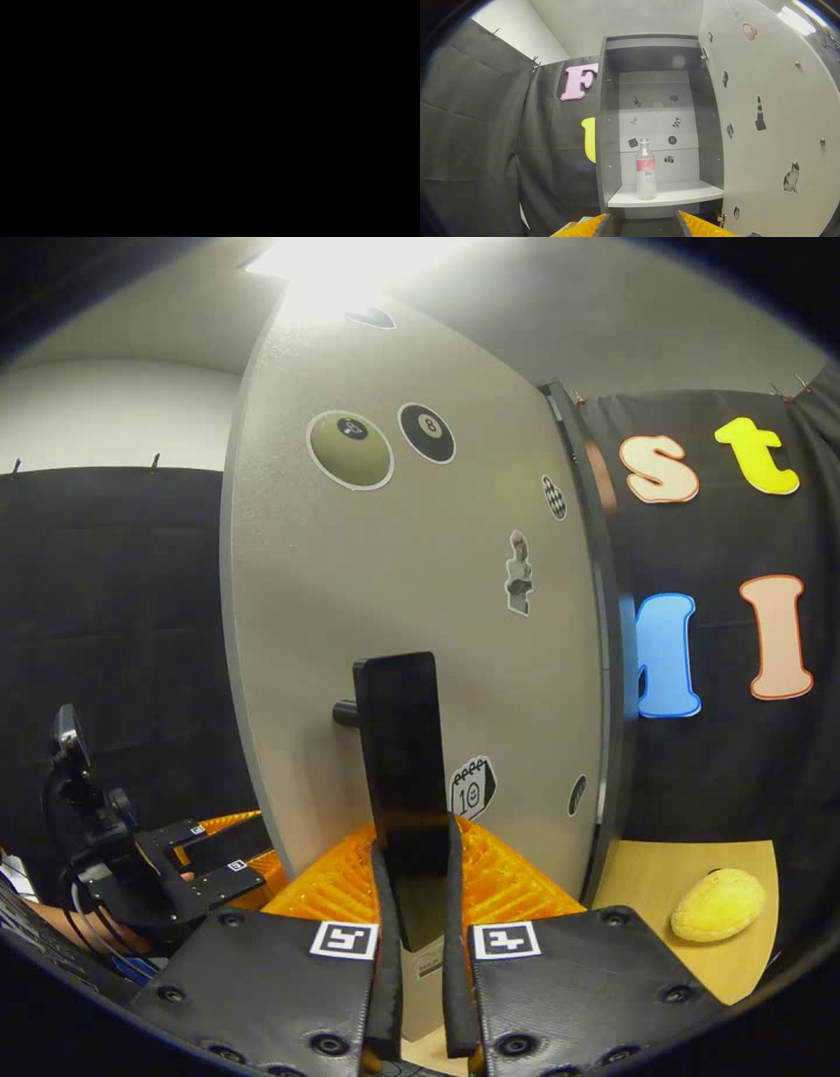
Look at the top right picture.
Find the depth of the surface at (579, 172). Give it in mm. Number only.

842

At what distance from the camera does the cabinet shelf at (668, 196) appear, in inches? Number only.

15.6

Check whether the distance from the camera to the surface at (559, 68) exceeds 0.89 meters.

Yes.

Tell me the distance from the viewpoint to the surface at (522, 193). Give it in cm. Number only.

78.2

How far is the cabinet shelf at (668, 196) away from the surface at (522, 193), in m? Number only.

1.032

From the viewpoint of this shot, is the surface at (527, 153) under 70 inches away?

Yes.

